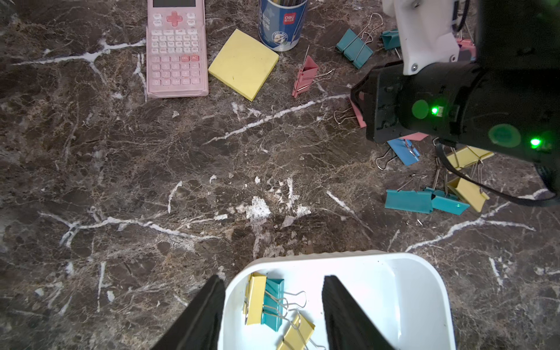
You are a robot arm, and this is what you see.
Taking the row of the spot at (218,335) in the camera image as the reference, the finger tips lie above it.
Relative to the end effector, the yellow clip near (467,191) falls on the right.
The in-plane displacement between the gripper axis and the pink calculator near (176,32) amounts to 137 mm left and 131 mm up.
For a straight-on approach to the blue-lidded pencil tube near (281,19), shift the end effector 10 mm right and 140 mm up.
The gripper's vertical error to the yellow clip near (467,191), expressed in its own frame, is 58 mm down.
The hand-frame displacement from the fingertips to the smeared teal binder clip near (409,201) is 177 mm right, 56 mm down and 151 mm forward.
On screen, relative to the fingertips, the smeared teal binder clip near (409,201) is higher.
